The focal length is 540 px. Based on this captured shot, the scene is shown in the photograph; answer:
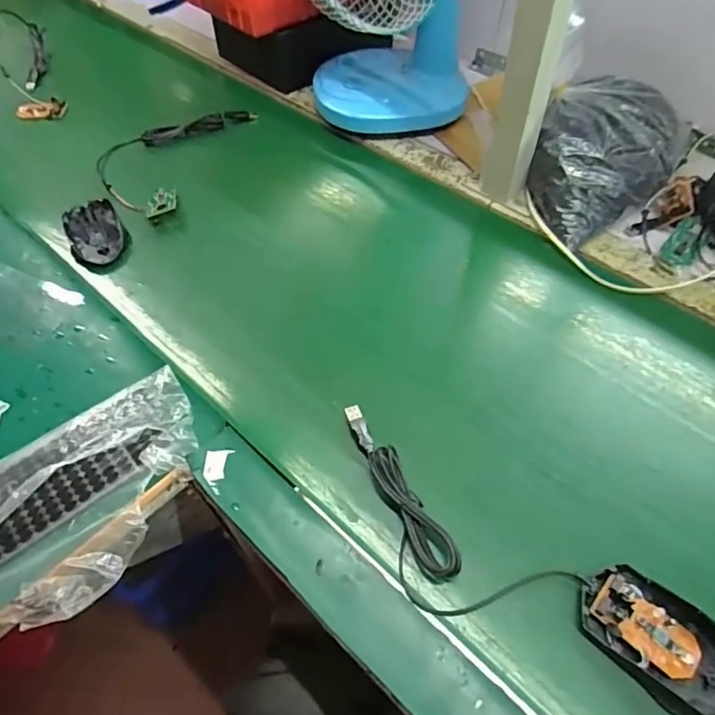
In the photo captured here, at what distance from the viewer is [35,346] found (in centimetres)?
53.9

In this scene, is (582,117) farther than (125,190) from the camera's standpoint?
No

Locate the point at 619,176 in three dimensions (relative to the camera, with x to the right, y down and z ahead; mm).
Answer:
(289, -200, 594)

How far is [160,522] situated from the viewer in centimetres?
53.3

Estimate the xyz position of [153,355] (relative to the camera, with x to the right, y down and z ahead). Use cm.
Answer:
(-20.0, -0.2, 52.7)

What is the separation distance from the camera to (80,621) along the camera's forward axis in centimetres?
104.5

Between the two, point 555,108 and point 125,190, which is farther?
point 125,190

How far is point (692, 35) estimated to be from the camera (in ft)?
2.169

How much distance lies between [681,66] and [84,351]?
78.2 cm

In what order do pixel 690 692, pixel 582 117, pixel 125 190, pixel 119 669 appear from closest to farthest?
pixel 690 692
pixel 582 117
pixel 125 190
pixel 119 669

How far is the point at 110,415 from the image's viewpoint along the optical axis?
1.571 ft

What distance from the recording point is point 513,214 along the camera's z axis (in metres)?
0.643

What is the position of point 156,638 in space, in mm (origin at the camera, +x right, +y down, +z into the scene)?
(-400, 561, 1073)

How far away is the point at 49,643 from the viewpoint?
1.007 metres

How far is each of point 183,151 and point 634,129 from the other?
0.578 metres

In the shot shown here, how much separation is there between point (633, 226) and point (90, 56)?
3.823ft

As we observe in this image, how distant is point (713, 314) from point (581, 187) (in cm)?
18.9

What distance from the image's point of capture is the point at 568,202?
0.597 m

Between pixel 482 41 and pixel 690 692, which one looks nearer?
pixel 690 692

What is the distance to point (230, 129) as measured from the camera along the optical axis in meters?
0.776

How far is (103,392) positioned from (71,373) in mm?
42

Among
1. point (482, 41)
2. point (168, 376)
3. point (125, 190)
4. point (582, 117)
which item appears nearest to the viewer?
point (168, 376)

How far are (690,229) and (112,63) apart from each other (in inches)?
47.40
